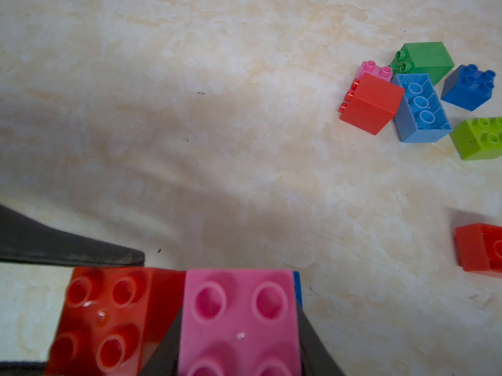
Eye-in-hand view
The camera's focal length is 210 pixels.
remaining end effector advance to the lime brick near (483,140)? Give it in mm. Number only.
120
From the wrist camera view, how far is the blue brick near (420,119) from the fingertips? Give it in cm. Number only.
21.8
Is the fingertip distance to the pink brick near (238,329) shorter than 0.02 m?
no
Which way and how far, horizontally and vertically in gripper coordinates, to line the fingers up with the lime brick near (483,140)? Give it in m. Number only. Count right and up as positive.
[0.213, 0.032]
